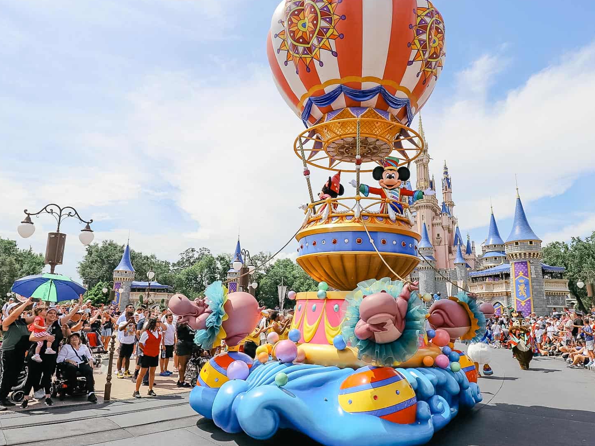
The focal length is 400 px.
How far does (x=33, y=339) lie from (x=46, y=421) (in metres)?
1.60

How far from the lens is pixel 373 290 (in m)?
4.61

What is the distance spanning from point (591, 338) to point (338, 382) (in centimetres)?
1335

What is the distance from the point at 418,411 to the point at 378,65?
16.4 ft

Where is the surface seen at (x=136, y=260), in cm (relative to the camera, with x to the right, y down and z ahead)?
(-2697, 639, 7009)

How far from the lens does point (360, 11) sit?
244 inches

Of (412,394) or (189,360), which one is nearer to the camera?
(412,394)

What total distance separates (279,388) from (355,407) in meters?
0.91

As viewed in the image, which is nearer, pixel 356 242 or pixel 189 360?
pixel 356 242

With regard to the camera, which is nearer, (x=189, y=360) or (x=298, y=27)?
(x=298, y=27)

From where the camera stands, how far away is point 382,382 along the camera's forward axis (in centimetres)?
452

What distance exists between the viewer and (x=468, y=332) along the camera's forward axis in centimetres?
663

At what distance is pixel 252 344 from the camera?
1124cm

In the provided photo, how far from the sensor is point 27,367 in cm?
736

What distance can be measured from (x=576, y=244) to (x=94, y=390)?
178ft

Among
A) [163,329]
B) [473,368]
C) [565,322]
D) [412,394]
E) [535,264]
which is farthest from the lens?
[535,264]

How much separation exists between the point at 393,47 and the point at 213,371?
18.6 ft

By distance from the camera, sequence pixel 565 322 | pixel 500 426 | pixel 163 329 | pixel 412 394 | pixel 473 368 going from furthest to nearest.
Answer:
pixel 565 322 > pixel 163 329 > pixel 473 368 > pixel 500 426 > pixel 412 394

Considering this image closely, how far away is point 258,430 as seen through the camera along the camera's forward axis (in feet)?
14.8

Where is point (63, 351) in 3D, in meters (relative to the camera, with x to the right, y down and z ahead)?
(-4.38, 2.41, 7.88)

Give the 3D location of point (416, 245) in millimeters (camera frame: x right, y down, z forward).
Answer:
(2000, 371, 6668)

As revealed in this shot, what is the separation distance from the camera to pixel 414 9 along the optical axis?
639 cm

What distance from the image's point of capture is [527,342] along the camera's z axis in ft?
62.7
